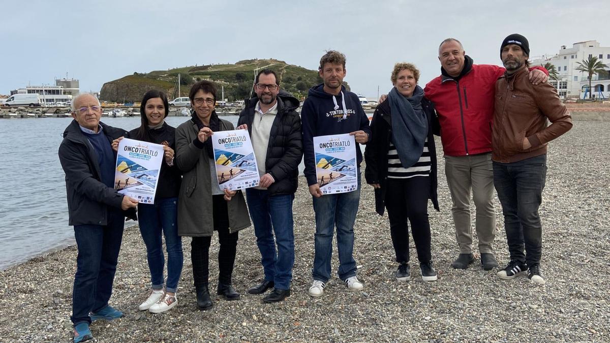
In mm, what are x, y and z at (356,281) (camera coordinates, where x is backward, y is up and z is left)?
(-5617, -1396, -653)

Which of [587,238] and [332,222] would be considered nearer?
[332,222]

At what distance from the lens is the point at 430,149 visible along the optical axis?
542 cm

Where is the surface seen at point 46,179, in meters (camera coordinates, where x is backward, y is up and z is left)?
(-23.05, -0.42, 13.45)

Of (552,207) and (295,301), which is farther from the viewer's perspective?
(552,207)

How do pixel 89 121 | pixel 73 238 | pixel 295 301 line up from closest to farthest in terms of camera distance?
pixel 89 121
pixel 295 301
pixel 73 238

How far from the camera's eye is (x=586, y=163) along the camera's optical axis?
52.6 feet

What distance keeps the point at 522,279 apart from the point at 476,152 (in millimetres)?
1684

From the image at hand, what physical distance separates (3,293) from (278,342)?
5.34 m

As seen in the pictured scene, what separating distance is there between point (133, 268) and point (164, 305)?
9.37 ft

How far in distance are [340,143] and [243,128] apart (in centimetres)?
112

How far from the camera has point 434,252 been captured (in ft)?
22.8

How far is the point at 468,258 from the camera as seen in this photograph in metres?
6.14

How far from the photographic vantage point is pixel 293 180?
16.9 feet

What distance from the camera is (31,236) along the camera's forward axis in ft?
39.4

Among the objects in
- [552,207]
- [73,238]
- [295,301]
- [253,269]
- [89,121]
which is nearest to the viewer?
[89,121]

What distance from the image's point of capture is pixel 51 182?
22.1m

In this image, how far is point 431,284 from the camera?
5543mm

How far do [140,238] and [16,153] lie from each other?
3362 cm

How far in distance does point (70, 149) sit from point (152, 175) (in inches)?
31.8

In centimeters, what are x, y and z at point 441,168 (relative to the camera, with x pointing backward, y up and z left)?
(-1709, 12, -528)

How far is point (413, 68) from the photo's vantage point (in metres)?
5.37

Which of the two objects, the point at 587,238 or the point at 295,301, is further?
the point at 587,238
